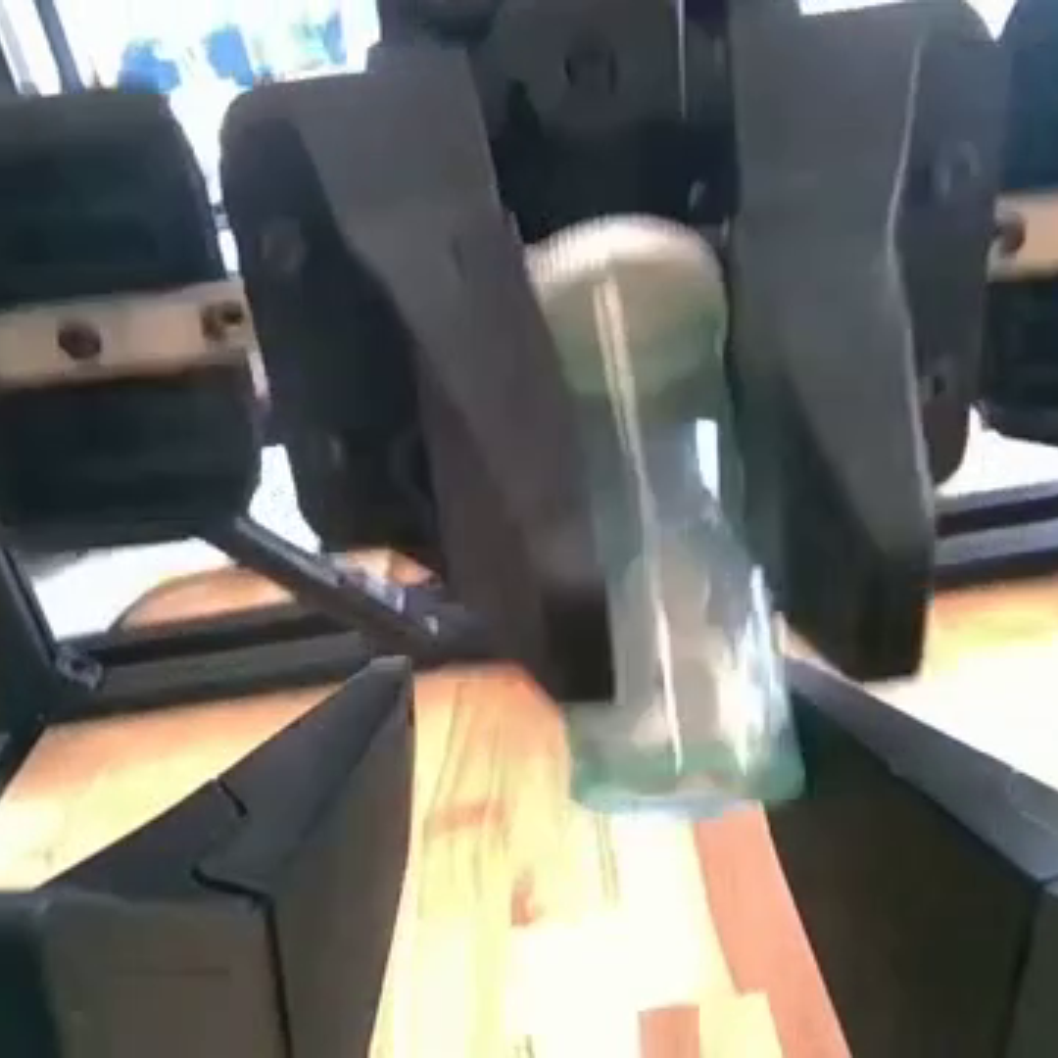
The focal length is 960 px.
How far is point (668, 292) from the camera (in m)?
0.099
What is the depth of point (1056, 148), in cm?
11.4
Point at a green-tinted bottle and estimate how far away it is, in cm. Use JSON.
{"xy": [680, 739], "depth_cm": 8.5}
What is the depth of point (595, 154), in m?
0.112
